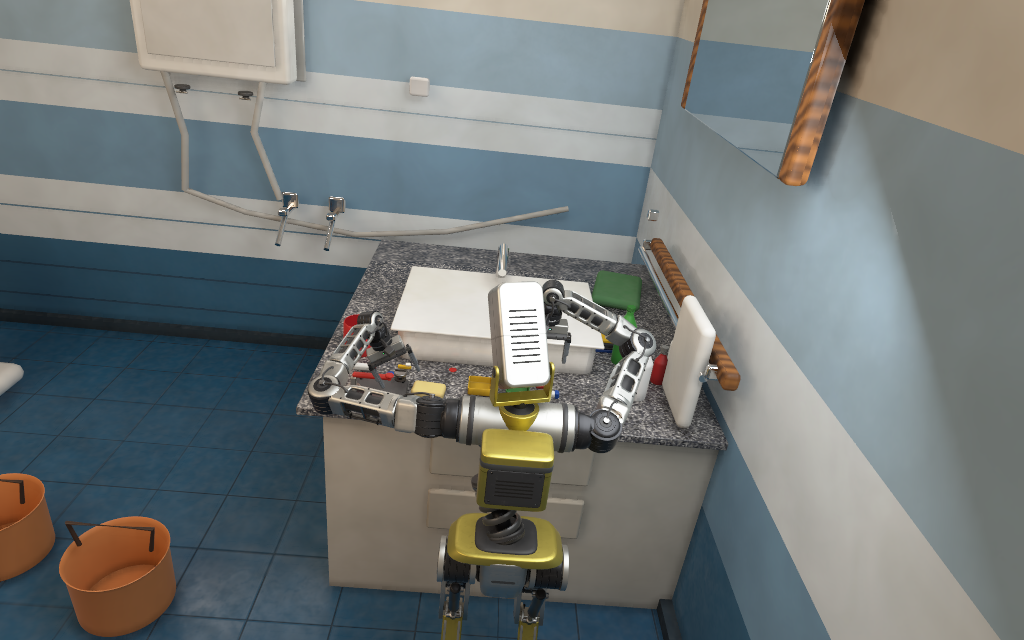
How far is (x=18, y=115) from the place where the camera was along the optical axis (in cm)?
337.7

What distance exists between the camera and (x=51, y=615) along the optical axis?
2.255 meters

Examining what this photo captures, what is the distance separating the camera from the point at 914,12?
4.401 feet

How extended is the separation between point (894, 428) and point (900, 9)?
0.890m

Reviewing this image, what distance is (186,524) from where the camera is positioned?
2.669 metres

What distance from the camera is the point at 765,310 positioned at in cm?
191.8

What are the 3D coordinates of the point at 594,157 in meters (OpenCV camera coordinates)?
(0.442, -0.871, 3.475)

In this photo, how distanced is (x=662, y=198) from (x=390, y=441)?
6.048ft

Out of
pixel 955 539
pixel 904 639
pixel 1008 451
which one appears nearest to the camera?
pixel 1008 451

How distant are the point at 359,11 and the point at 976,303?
294.9 centimetres

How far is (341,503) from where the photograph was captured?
2286 millimetres

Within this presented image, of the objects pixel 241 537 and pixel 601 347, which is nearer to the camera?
pixel 601 347

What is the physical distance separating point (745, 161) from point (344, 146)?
214.0 cm

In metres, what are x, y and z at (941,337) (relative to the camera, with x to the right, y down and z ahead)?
(0.779, 0.032, 1.176)

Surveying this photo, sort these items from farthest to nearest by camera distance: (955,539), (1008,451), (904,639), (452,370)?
1. (452,370)
2. (904,639)
3. (955,539)
4. (1008,451)

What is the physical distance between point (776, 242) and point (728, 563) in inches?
39.18

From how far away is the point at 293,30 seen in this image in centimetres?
311.4

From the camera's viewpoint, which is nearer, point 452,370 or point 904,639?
point 904,639

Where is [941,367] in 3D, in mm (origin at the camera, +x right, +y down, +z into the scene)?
(774, 86, 1169)

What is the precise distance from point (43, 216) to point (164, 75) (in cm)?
122.7

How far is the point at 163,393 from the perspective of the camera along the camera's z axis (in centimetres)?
342.5

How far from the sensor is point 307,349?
395.5cm

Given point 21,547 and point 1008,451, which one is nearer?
point 1008,451
